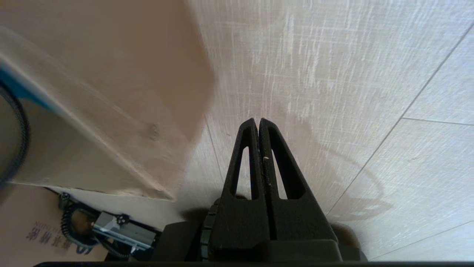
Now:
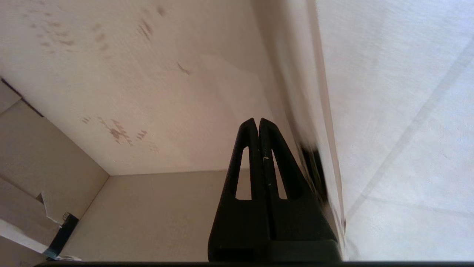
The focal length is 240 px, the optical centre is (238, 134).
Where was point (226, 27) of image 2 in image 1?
out of view
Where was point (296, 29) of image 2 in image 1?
out of view
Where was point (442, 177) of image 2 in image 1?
out of view
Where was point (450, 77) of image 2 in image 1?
out of view
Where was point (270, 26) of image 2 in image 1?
out of view
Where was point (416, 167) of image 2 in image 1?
out of view
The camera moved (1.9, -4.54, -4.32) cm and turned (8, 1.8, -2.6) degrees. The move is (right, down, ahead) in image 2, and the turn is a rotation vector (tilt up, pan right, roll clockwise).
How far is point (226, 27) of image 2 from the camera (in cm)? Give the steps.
Same point in image 1: out of view, so can't triangulate
Estimated depth: about 15.2 cm
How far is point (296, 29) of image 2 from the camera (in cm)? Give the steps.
Same point in image 1: out of view, so can't triangulate
Estimated depth: about 14.3 cm
